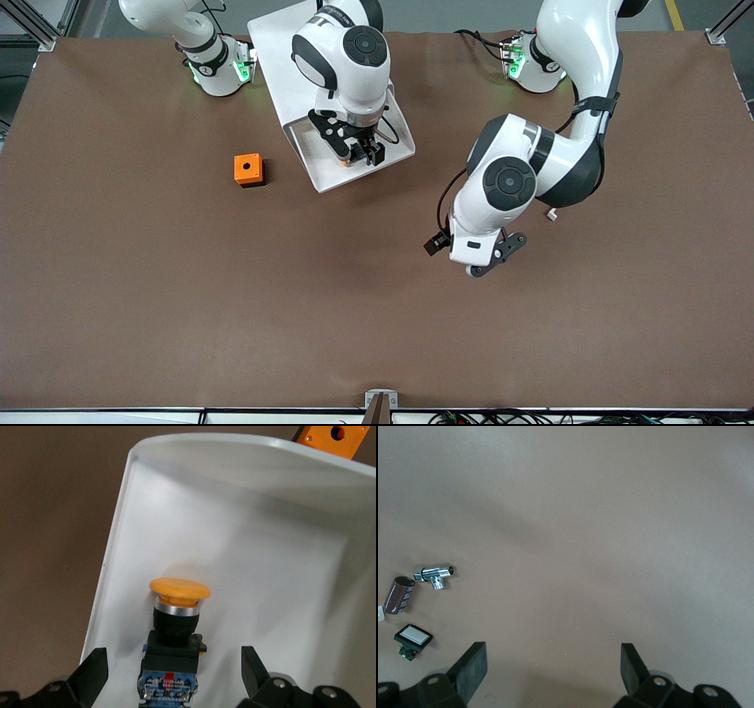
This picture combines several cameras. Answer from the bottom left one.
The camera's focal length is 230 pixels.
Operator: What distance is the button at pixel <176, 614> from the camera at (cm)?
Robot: About 13.2 cm.
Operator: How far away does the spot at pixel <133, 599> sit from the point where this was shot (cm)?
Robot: About 15.9 cm.
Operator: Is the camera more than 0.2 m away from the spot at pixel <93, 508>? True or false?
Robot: True.
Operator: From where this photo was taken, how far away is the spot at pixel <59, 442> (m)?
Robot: About 0.346 m.
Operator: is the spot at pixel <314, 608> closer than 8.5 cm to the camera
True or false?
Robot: False.
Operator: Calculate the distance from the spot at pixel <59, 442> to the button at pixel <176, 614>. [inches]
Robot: About 14.3 in.
